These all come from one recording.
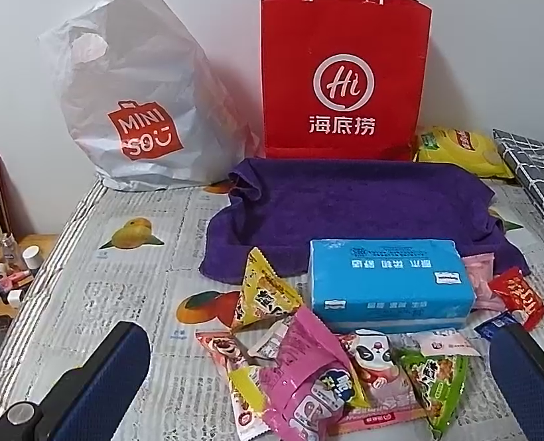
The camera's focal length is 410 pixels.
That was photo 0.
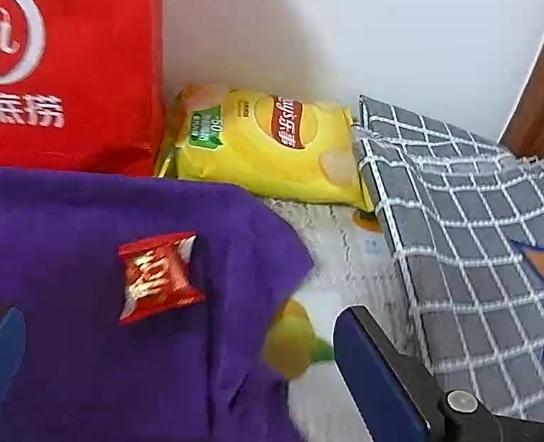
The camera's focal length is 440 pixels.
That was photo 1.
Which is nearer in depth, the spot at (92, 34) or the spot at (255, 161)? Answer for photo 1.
It looks like the spot at (92, 34) is nearer.

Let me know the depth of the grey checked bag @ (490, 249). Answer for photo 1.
Close to 36.4 cm.

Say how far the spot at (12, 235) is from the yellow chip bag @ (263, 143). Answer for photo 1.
About 21.7 cm apart.

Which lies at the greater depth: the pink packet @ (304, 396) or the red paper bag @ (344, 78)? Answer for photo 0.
I'd go with the red paper bag.

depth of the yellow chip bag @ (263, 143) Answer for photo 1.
It's about 35.8 cm away.

